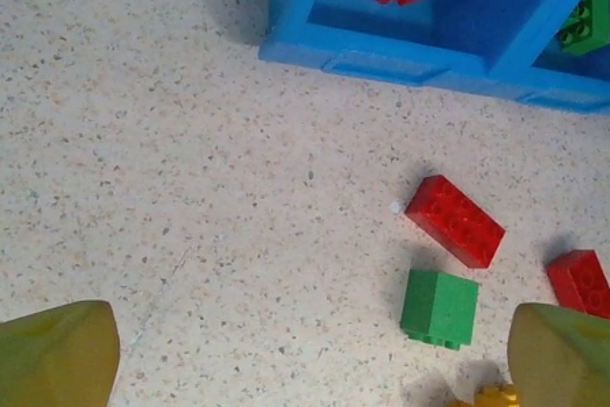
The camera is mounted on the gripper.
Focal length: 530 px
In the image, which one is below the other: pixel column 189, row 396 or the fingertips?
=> Pixel column 189, row 396.
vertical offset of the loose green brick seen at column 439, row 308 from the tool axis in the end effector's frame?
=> Down: 16.3 cm.
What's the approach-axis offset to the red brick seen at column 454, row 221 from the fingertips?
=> 21.7 cm.
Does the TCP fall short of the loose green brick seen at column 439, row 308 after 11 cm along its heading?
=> Yes.
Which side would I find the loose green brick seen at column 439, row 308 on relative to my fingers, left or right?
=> Right.
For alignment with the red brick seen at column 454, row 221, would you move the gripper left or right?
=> Right.
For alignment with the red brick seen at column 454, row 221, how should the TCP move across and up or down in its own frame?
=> Right: 9.3 cm, then down: 13.3 cm.
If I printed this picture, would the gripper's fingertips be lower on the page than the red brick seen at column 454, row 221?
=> Yes.
